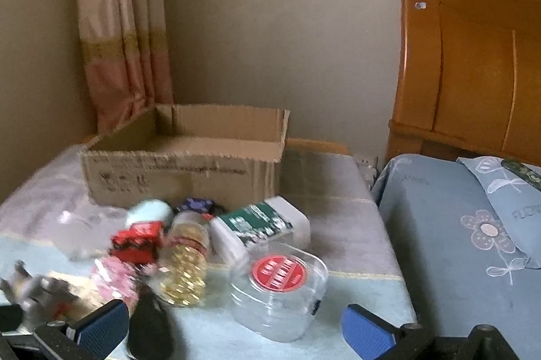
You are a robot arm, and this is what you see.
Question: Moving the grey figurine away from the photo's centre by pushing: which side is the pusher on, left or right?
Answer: Right

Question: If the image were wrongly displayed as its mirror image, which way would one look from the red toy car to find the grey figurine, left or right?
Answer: Right

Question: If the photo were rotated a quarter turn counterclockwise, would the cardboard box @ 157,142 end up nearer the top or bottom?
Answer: Bottom

